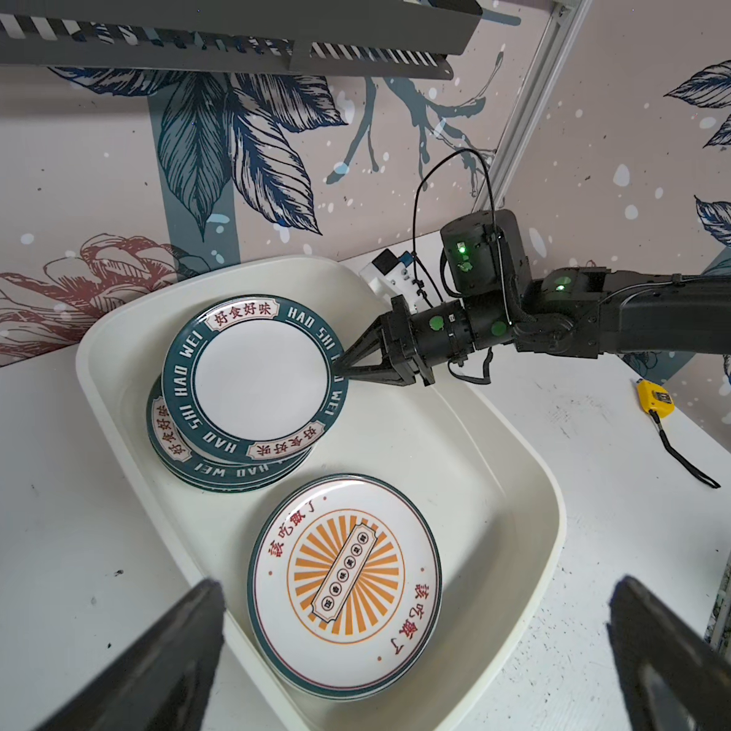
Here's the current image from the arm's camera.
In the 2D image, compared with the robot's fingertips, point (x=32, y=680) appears lower.
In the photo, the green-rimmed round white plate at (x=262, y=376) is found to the left of the gripper.
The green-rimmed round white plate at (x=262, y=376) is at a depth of 461 millimetres.
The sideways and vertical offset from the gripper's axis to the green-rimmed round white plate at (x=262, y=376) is 170 millimetres left and 135 millimetres down.
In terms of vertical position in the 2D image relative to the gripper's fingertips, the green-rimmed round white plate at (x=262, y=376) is further up.
